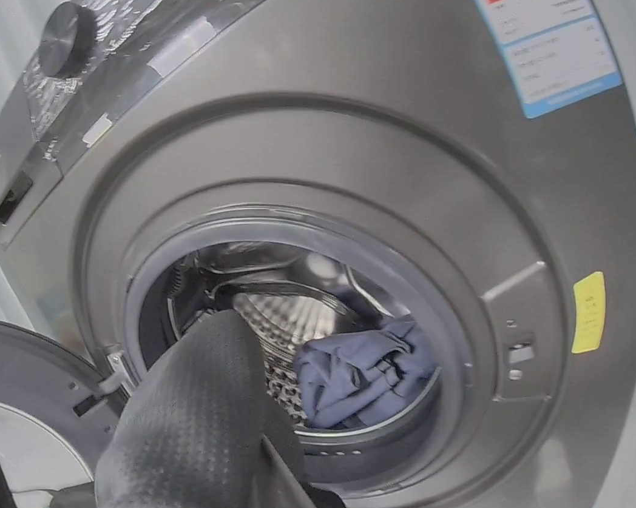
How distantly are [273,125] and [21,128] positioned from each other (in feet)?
0.802

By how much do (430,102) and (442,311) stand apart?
0.121 meters

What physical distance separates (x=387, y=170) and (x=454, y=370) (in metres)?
0.140

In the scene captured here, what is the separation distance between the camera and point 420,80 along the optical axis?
152 millimetres

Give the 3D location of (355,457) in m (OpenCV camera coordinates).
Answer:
(0.054, 0.229, 0.329)

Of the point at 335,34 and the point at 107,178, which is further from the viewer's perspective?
the point at 107,178

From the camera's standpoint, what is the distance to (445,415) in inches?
9.02

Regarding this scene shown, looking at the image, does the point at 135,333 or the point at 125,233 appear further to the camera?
the point at 135,333

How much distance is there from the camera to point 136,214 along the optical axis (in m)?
0.225

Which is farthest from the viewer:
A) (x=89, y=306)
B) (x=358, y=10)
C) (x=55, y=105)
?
(x=89, y=306)

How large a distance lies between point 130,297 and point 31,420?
19.1 centimetres

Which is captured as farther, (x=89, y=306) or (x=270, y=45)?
(x=89, y=306)

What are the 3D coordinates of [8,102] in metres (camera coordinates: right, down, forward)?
(-0.294, -0.162, 0.196)

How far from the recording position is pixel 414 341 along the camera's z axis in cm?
47.5

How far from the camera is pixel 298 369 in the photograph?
0.484m

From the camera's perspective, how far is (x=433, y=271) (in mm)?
197

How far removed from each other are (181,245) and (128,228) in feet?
0.199

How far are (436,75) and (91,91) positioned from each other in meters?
0.222

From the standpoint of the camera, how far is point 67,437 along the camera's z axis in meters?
0.239

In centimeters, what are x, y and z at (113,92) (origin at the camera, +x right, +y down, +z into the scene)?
(-13.5, -11.7, 17.4)

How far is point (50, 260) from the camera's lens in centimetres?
25.7

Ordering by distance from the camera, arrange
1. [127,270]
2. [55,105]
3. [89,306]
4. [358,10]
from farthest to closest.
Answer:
1. [89,306]
2. [127,270]
3. [55,105]
4. [358,10]

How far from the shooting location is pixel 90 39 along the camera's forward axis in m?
0.155
